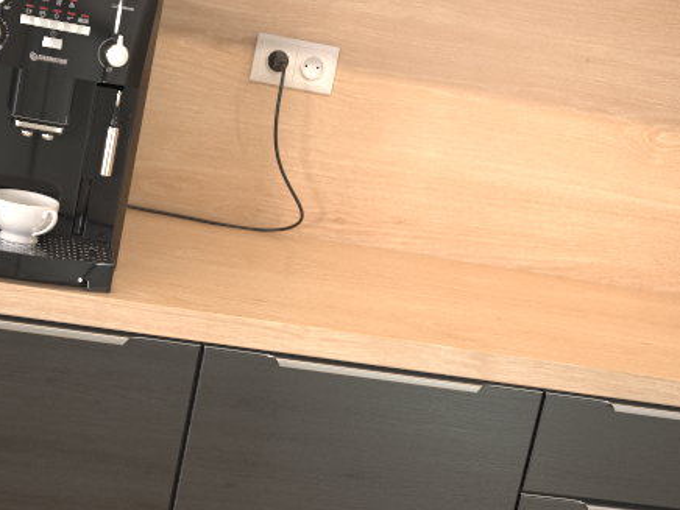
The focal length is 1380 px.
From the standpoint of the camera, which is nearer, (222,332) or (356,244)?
(222,332)

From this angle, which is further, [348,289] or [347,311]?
[348,289]

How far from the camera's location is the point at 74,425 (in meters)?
1.85

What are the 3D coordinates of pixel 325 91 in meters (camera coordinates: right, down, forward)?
(-0.03, -0.29, 2.41)

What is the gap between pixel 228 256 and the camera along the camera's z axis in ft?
7.20

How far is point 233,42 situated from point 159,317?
0.69 m

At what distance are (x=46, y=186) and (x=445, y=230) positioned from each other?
2.82 feet

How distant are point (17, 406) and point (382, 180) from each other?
886 mm

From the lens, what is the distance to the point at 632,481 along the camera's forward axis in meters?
2.05

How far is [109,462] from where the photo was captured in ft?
6.15

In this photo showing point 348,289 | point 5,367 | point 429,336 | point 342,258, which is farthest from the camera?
point 342,258

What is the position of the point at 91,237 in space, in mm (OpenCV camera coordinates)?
(-349, -24, 1935)

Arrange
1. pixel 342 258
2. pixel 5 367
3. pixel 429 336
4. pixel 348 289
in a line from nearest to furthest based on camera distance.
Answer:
1. pixel 5 367
2. pixel 429 336
3. pixel 348 289
4. pixel 342 258

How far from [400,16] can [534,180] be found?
40 centimetres

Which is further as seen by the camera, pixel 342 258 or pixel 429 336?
pixel 342 258

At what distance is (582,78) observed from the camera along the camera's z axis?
8.23 feet

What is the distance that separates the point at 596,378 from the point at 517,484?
7.6 inches

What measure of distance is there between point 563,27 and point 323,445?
96cm

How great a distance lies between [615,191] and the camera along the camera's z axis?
2.58 metres

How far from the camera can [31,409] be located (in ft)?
6.01

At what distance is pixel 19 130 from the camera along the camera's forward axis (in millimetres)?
1884

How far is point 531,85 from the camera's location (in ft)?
8.17

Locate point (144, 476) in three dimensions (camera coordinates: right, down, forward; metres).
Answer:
(-0.27, 0.30, 1.89)
